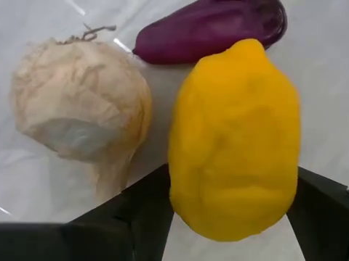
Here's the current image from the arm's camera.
How far laterally do the gripper fingers have to travel to be aligned with the dark purple vegetable near (216, 33)? Use millimeters. Roughly is fine. Write numbers in words. Five millimetres left.
Should the gripper go up or down in the onboard camera view so it's aimed squarely at the dark purple vegetable near (216, 33)? Up.
What is the up/down distance the TCP must travel in the tool frame to align with the yellow fruit near (233, 137)? Use millimeters. Roughly is fine. Write numbers in words. Thirty-one millimetres up.
